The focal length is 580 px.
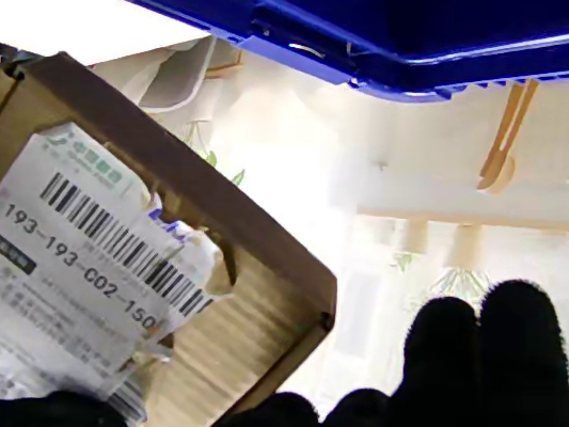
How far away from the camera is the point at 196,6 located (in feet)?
0.749

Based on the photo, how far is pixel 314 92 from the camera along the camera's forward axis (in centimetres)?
72.0

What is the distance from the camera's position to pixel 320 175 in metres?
0.736

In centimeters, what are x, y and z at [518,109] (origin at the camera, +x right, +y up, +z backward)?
(26.0, 11.6, -64.8)

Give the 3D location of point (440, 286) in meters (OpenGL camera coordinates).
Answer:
(0.164, -0.076, -0.628)

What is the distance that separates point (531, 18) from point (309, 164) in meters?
0.491

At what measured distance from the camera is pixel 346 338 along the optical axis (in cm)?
66.3

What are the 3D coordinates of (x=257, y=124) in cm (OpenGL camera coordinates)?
(-3.4, 11.4, -73.9)

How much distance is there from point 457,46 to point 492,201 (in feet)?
1.265

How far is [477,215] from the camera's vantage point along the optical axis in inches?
24.96

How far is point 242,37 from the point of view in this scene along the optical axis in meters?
0.246

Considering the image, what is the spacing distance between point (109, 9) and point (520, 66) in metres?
0.532

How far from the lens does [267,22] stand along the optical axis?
0.253 metres

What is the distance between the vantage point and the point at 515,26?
10.10 inches

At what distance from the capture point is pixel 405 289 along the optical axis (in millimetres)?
649

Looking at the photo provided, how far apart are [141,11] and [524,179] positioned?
463mm
